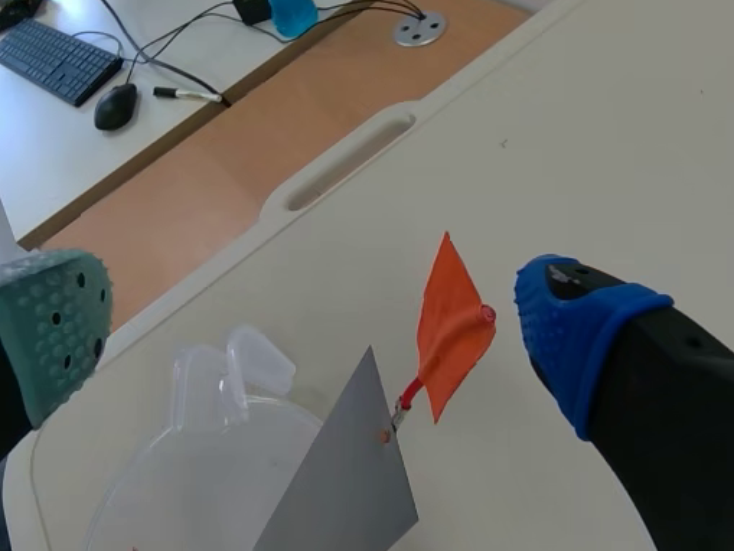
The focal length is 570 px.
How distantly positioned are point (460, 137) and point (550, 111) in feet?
0.18

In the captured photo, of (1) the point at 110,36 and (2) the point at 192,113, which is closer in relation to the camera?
(2) the point at 192,113

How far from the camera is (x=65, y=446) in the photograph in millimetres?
308

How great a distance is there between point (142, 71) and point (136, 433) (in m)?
0.78

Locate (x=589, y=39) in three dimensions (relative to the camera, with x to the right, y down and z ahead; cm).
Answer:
(14.4, -15.3, 35.9)

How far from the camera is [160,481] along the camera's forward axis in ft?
0.65

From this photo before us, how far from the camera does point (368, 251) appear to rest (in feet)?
1.05

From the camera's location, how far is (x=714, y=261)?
0.858ft

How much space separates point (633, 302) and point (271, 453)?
0.504 ft

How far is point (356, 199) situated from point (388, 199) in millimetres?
20

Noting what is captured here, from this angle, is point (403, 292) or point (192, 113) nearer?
point (403, 292)

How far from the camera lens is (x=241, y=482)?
212mm

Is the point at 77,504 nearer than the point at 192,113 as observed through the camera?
Yes

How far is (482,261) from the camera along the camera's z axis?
297 millimetres

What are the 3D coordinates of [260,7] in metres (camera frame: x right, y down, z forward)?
(-0.165, -0.415, 0.859)

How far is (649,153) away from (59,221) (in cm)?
75.6

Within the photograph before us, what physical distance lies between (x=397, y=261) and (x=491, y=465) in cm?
11.8

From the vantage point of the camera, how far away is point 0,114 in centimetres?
97.8

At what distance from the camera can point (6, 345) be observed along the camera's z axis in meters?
0.09

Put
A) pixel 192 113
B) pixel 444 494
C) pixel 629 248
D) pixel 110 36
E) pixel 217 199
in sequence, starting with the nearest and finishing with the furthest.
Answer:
pixel 444 494
pixel 629 248
pixel 217 199
pixel 192 113
pixel 110 36

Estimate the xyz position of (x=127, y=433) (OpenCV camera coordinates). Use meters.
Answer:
(-0.127, 0.084, 0.301)

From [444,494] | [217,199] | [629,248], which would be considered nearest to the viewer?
[444,494]

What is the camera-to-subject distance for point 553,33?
14.58 inches
